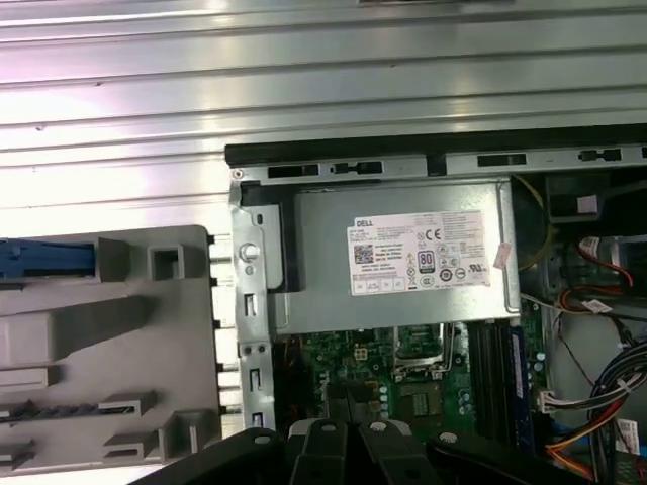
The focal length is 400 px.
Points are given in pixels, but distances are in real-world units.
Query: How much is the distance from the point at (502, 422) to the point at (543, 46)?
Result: ~357 millimeters
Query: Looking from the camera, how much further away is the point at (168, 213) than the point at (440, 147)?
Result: ~163 millimeters
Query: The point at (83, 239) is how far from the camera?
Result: ~367 millimeters
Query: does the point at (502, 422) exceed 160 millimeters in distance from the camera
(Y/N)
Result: Y
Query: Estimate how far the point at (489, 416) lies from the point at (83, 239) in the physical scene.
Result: ~402 millimeters
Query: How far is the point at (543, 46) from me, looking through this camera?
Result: ~387 millimeters
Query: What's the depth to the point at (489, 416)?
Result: ~354 millimeters
